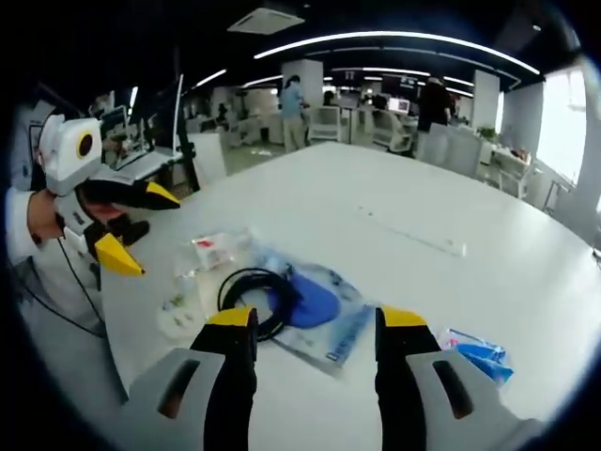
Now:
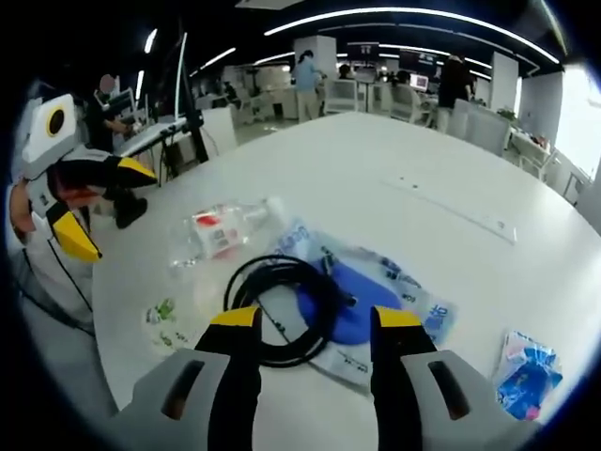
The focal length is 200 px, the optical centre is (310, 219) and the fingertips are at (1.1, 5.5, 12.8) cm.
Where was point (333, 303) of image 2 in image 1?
[291, 299]
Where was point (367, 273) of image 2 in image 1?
[317, 281]
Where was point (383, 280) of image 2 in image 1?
[329, 286]
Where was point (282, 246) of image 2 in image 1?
[258, 262]
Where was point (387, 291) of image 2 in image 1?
[330, 293]
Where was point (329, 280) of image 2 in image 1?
[288, 284]
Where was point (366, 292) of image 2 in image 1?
[315, 293]
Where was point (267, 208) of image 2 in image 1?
[249, 234]
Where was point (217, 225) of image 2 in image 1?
[211, 247]
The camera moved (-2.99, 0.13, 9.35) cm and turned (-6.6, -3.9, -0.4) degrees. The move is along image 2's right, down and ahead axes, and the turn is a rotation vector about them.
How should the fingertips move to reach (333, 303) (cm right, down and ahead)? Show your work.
Same point in image 1: (291, 299)
Lens distortion: small
With the camera's turn undone = (291, 299) rotated by (6.6, 3.9, 0.4) degrees = (305, 273)
Parallax in y = 273 - 303 = -30 px
Pixels from centre = 273 - 219 = 54 px
Depth = (focal length * move down - pixels from centre * move ahead) / parallax = (200 * 0.13 - 54 * 9.35) / (-30) = (26 - 504.9) / (-30) = -478.9 / (-30) = 16.0 cm
Right of the camera: about 2.0 cm
Down from the camera: about 7.2 cm
From the fingertips = (right, down, depth) - fingertips = (2.0, 7.2, 16.0) - (1.1, 5.5, 12.8) = (0.9, 1.7, 3.2) cm
Is that point where the fingertips would close? no
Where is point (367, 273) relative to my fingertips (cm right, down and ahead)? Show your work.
Same point in image 1: (317, 281)
Lens distortion: too large to triangulate
Depth by eye: about 20.1 cm
Right of the camera: about 6.0 cm
Down from the camera: about 5.8 cm
From the fingertips = (right, down, depth) - fingertips = (6.0, 5.8, 20.1) - (1.1, 5.5, 12.8) = (4.9, 0.3, 7.3) cm
Is that point where the fingertips would close? no
